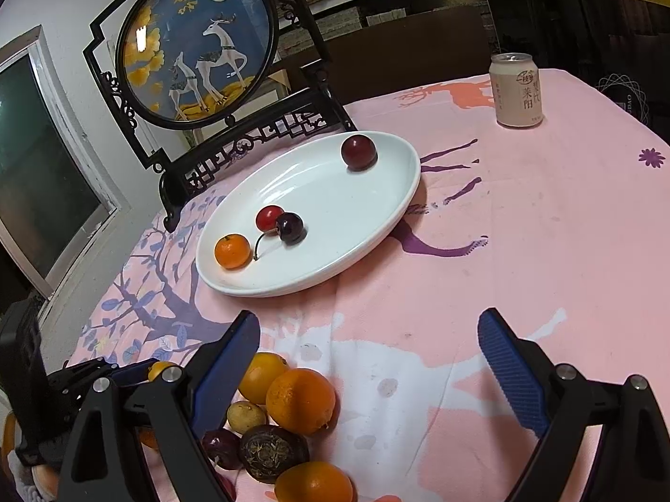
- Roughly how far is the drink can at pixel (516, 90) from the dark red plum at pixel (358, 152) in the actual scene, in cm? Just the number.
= 20.7
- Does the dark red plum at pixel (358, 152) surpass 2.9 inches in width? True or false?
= False.
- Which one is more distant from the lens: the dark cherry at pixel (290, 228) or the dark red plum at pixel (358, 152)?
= dark red plum
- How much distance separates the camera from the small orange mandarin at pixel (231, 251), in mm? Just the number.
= 265
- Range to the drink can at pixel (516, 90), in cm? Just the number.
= 28.8
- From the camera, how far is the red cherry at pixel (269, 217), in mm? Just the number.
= 288
